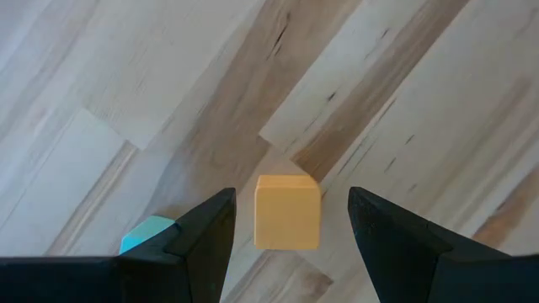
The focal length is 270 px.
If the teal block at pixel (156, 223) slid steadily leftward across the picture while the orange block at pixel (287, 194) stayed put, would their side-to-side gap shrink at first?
no
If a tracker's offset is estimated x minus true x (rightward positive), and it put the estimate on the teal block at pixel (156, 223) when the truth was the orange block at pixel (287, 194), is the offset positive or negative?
negative
